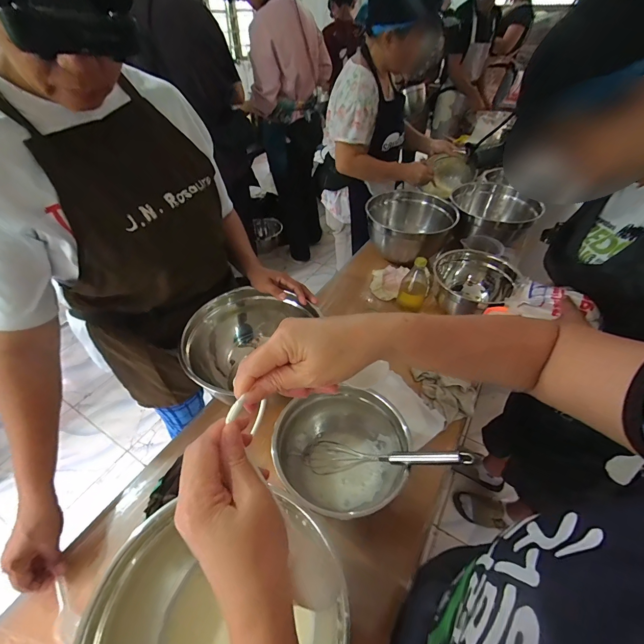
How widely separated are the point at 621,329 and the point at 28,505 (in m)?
0.927

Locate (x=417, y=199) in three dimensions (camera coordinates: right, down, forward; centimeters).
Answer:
(30.0, -38.5, 102.8)

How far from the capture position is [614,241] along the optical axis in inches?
19.93

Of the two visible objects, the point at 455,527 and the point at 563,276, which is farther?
the point at 455,527

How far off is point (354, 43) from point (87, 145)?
6.749 feet

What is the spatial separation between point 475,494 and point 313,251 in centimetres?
171.1

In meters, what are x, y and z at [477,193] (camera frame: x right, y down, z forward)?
(0.506, -0.417, 1.066)

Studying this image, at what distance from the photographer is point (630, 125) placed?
1.528ft

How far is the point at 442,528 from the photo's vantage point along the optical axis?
114.4 cm

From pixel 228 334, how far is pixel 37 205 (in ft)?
1.102

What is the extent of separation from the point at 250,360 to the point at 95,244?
38.9cm

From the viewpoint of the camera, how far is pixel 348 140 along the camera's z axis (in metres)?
1.062

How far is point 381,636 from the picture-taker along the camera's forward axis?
450mm

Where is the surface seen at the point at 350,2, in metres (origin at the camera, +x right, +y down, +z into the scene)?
(0.149, -1.685, 1.728)

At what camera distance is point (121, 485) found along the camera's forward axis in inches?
48.71

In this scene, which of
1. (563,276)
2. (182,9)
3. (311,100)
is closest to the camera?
(563,276)

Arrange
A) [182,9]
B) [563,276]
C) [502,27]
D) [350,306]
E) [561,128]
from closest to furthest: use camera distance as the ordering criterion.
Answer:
1. [561,128]
2. [563,276]
3. [350,306]
4. [182,9]
5. [502,27]

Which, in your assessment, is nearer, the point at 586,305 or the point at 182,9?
the point at 586,305

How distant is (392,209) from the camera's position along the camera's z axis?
103.3cm

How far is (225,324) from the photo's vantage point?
0.631 meters

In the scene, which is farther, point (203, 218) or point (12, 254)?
point (203, 218)

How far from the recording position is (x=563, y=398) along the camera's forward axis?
0.930 ft

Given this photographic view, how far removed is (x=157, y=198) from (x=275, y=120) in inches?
48.68
